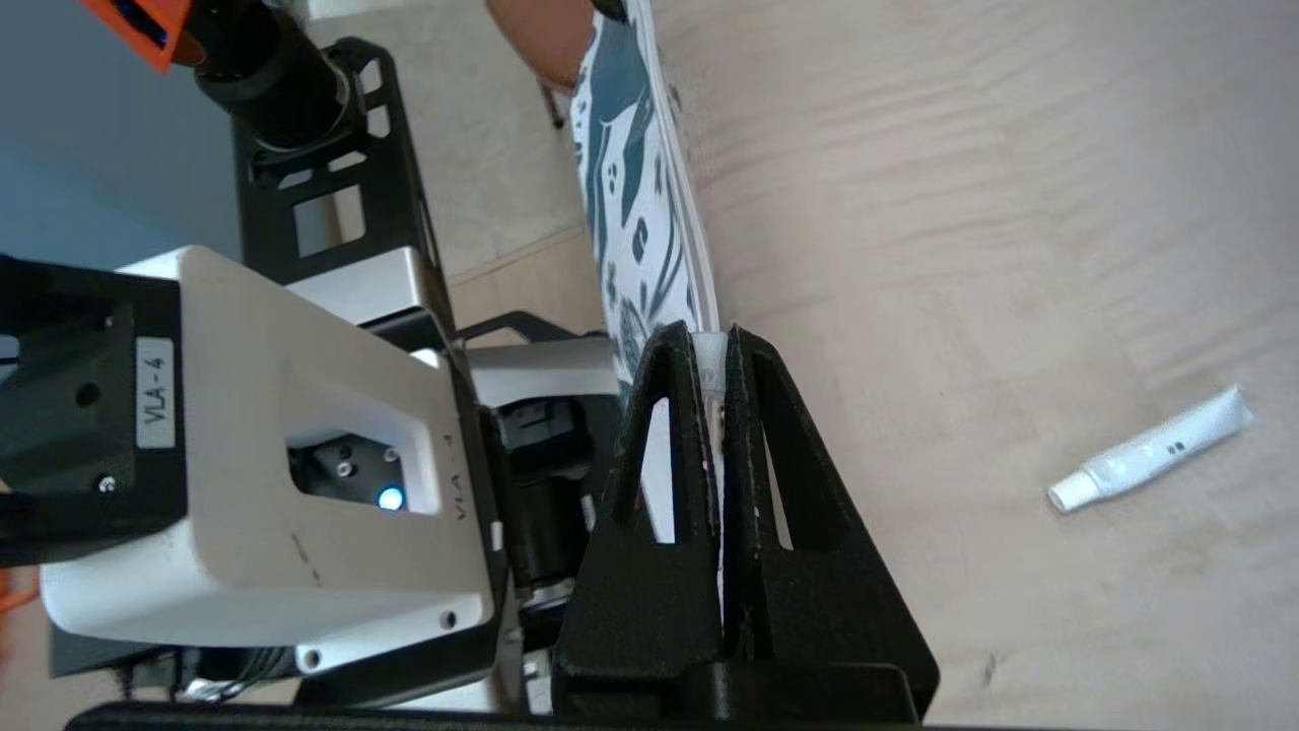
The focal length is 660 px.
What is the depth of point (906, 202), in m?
0.26
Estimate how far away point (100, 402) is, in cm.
21.5
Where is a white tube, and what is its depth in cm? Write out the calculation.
Position in the image: (1147, 451)
Opposite edges: (1052, 505), (1246, 405)
Size in pixels = sqrt((1246 - 1052)**2 + (505 - 405)**2) = 218 px
Real size ~ 6.9 cm
Distance = focal length * real size / size in pixels = 660 * 6.9 / 218 = 20.9 cm
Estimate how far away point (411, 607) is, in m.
0.39
